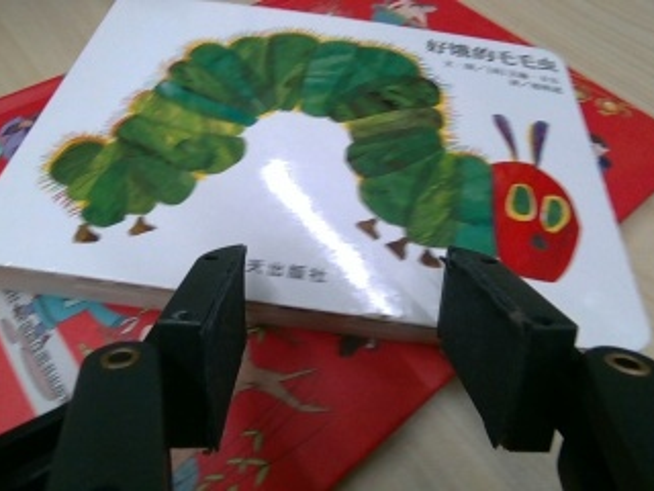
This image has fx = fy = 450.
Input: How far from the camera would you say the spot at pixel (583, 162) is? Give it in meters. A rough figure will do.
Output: 0.15 m.
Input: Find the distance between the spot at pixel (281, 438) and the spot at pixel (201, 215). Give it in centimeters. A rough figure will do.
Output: 6 cm.
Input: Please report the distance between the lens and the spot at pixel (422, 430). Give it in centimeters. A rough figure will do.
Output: 12 cm.
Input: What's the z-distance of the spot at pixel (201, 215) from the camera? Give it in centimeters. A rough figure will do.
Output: 12 cm.
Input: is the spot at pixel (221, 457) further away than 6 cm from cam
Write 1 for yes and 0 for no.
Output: 1
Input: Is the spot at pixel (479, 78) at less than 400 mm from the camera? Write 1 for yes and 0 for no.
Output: 1
